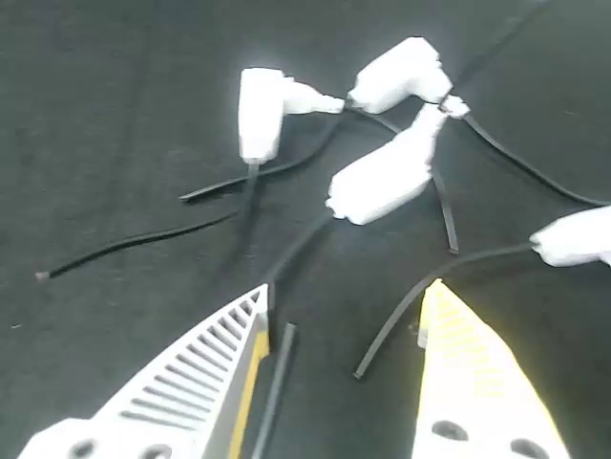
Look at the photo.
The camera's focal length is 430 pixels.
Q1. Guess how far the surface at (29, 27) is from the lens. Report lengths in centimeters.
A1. Around 30.2cm

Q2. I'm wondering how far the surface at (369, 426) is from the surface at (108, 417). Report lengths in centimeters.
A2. Around 15.4cm

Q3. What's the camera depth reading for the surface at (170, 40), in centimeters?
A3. Around 30.6cm

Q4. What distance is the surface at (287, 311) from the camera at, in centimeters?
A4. Around 22.3cm

